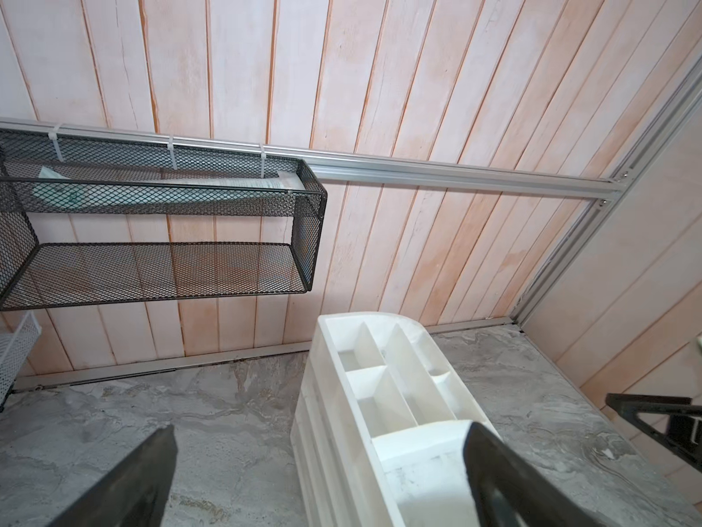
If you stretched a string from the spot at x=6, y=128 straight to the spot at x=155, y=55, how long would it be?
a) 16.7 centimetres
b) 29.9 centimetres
a
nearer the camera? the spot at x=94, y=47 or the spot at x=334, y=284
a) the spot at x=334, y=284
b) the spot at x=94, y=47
b
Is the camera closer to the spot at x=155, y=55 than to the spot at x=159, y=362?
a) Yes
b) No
a
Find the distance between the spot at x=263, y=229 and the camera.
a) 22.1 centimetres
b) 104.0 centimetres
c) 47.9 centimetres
c
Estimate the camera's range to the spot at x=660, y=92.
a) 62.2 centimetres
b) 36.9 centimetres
a
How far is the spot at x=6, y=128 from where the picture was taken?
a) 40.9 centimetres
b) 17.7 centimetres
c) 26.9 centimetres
c
